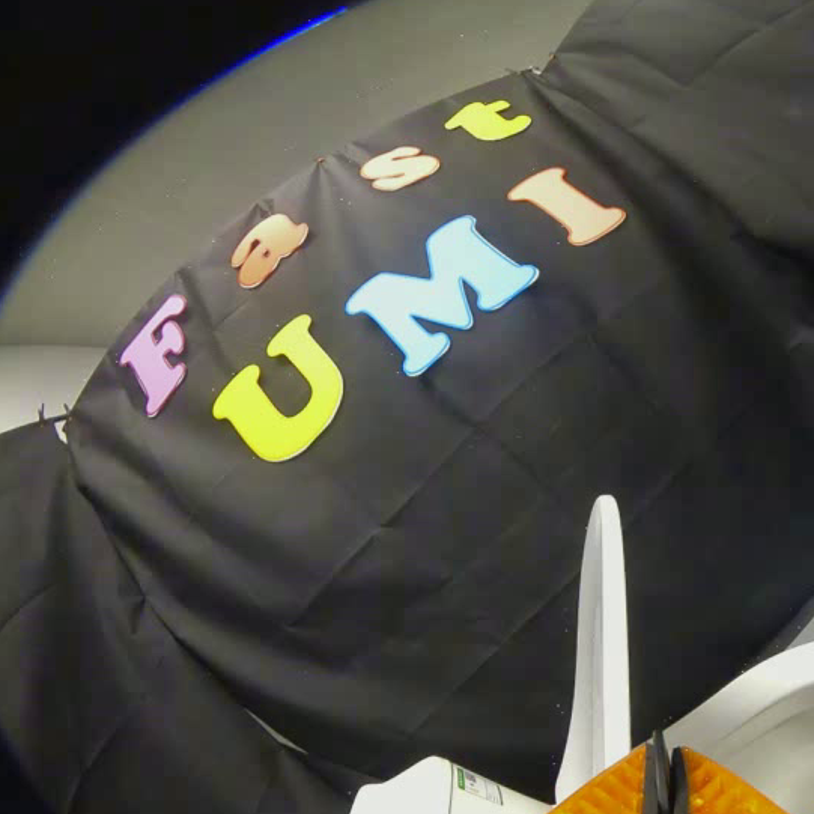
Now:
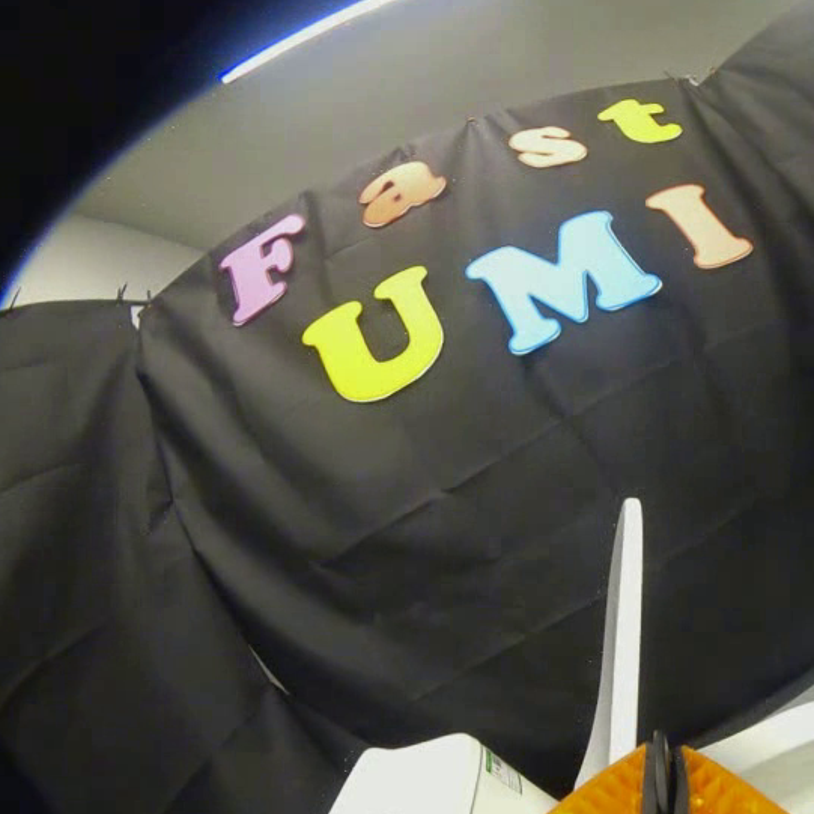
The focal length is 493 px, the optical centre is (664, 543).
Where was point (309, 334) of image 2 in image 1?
[218, 407]
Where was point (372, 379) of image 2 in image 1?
[287, 436]
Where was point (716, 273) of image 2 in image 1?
[593, 247]
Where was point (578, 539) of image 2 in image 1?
[521, 540]
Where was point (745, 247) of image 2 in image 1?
[617, 215]
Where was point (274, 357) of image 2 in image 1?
[193, 438]
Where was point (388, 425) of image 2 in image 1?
[313, 475]
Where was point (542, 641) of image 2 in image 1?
[519, 647]
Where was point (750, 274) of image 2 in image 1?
[628, 240]
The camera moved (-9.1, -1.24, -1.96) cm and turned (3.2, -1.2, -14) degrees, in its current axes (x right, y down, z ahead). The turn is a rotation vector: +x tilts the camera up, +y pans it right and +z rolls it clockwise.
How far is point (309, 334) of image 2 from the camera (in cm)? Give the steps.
Same point in image 1: (218, 407)
Lens distortion: too large to triangulate
Depth by eye ≈ 79.3 cm
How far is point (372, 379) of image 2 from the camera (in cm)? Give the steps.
Same point in image 1: (287, 436)
Lens distortion: too large to triangulate
Depth by eye ≈ 86.1 cm
